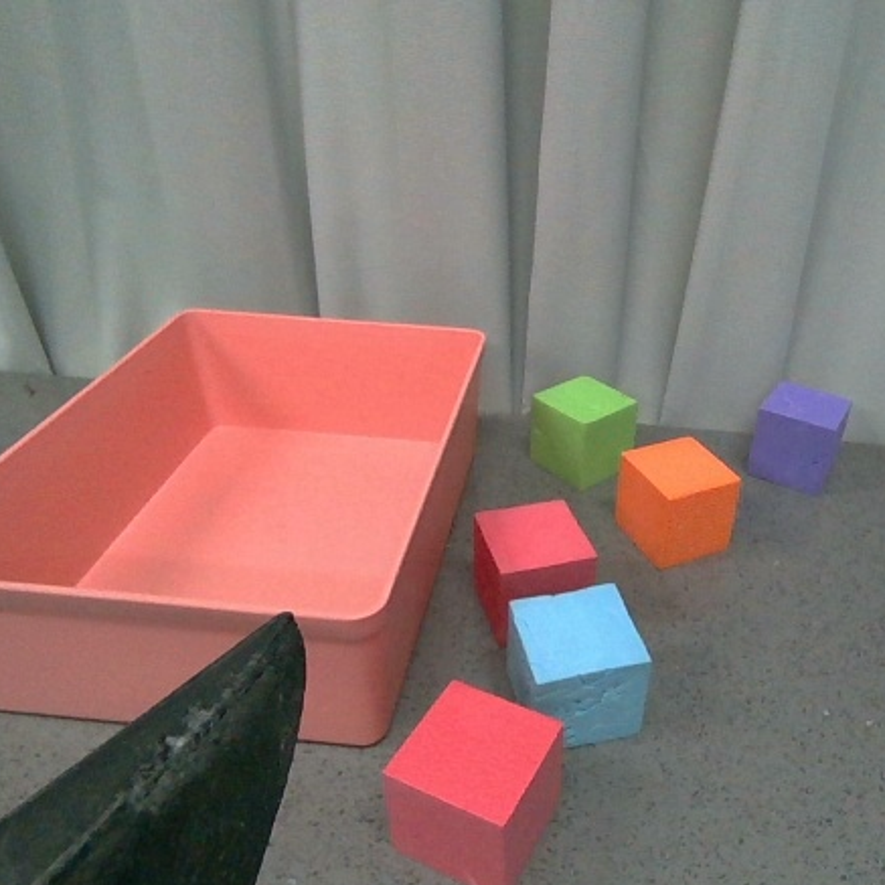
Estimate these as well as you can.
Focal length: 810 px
Operator: depth from camera for the red block located at (x=474, y=778)
Report lengths in cm.
Robot: 33.9 centimetres
Operator: How far in front of the end effector tip, along its axis, is the smooth blue block located at (x=578, y=657) in cm?
Robot: 23.1 centimetres
Operator: In which lateral direction, left or right, does the red block located at (x=474, y=778) sit relative to the gripper?
Robot: left
Operator: In the left-right direction, how far is the smooth blue block located at (x=578, y=657) from the fingers in cm?
Robot: left by 0.2 centimetres
Operator: Tell me whether the hand should shift up or down, as the wrist camera sees it, to point at the red block located at (x=474, y=778).
Robot: down
